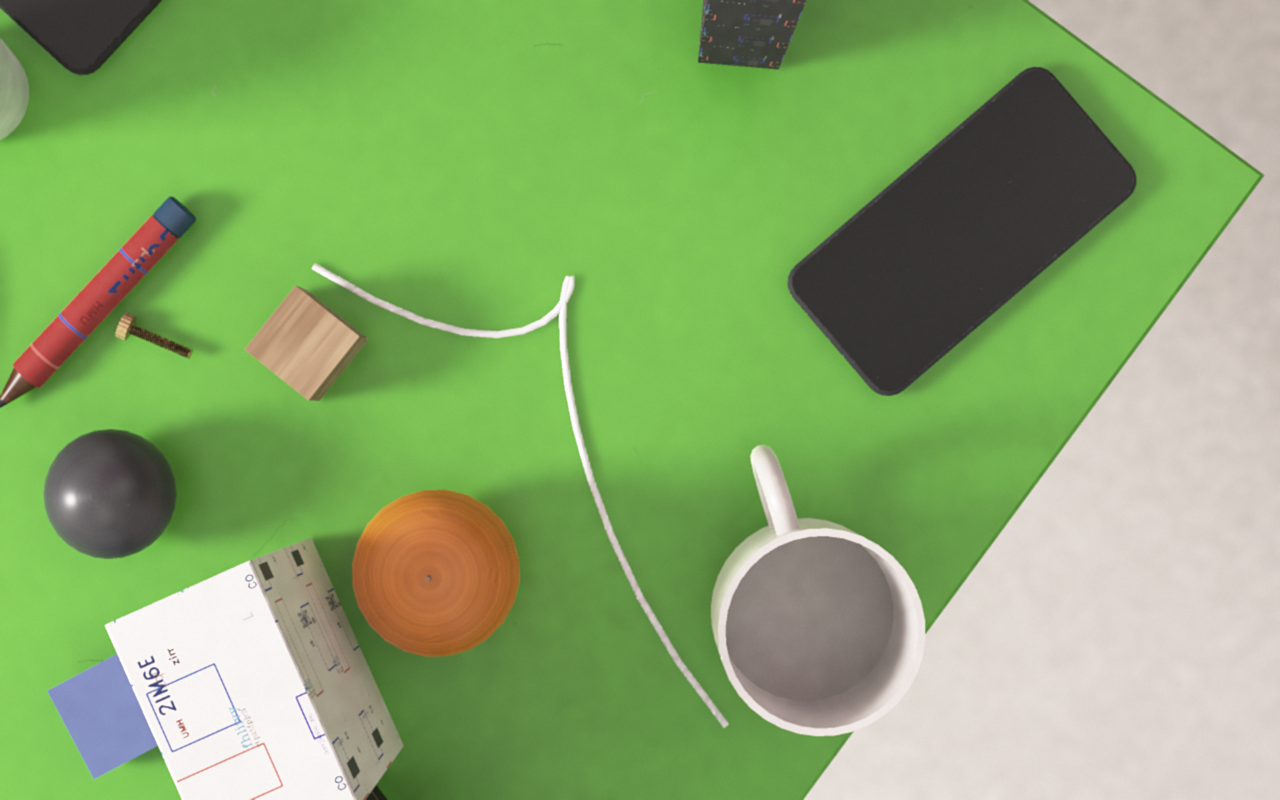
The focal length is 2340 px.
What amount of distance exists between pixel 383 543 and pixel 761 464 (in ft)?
0.536

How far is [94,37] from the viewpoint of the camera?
1.044 metres

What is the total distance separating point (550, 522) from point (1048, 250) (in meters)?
0.253

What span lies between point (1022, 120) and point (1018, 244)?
0.181ft

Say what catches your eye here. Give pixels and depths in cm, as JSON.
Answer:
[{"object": "marker", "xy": [98, 299], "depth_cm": 103.6}, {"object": "bolt", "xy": [131, 328], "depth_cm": 104.4}]

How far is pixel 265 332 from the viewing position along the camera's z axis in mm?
1016

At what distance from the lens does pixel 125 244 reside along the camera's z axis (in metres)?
1.040

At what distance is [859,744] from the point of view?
1.811 m

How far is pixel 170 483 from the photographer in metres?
1.018

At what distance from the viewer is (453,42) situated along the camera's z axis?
1.053m

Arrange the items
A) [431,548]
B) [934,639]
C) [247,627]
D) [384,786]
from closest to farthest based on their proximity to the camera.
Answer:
[247,627] < [431,548] < [384,786] < [934,639]

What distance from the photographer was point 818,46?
105.3 cm

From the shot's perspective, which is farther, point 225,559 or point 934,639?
point 934,639

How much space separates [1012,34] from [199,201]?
37.3cm

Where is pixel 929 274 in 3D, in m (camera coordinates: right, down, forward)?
(0.129, -0.056, 1.044)

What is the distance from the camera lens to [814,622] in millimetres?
1047

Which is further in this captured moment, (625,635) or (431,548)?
(625,635)

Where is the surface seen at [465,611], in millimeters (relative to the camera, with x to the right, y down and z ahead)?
(-74, 89, 989)
